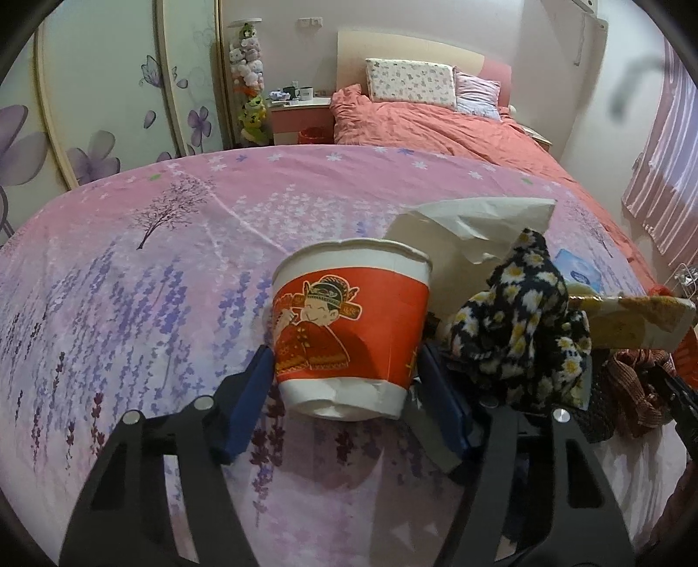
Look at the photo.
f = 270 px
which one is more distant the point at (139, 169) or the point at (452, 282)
the point at (139, 169)
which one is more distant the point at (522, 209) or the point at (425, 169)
the point at (425, 169)
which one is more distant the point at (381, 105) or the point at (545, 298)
the point at (381, 105)
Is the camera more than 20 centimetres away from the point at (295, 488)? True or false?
false
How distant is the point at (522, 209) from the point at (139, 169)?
51.4 centimetres
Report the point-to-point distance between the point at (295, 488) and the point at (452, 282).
13.3 centimetres
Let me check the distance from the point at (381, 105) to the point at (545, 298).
172.5 centimetres
